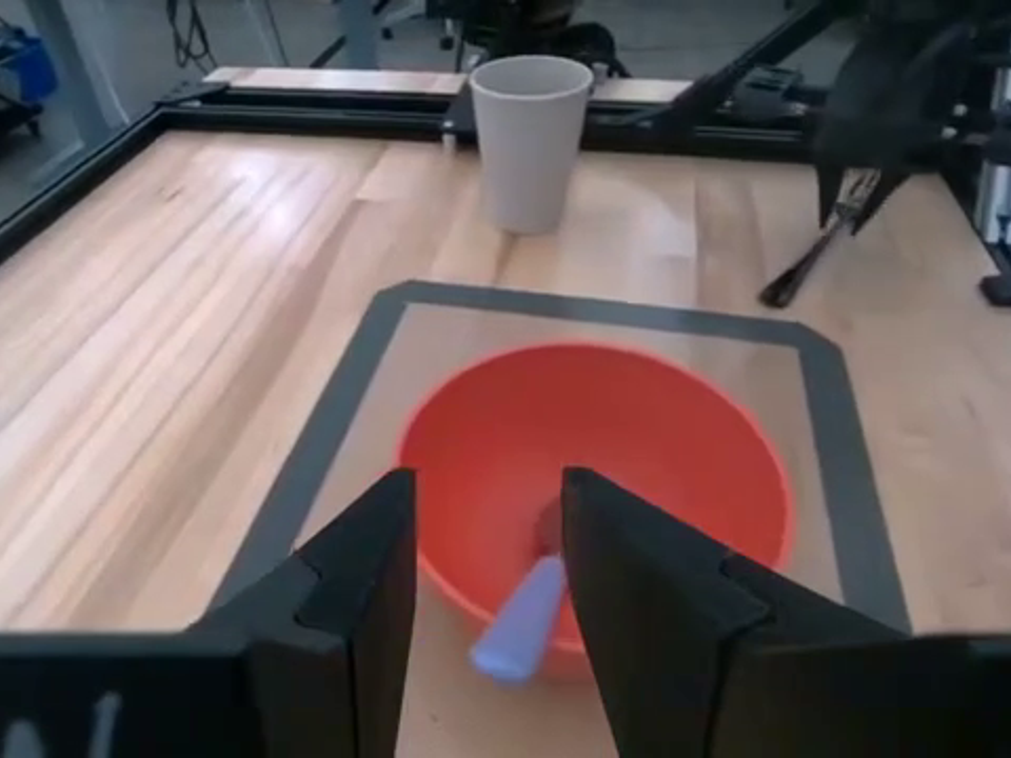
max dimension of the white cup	12.6 cm
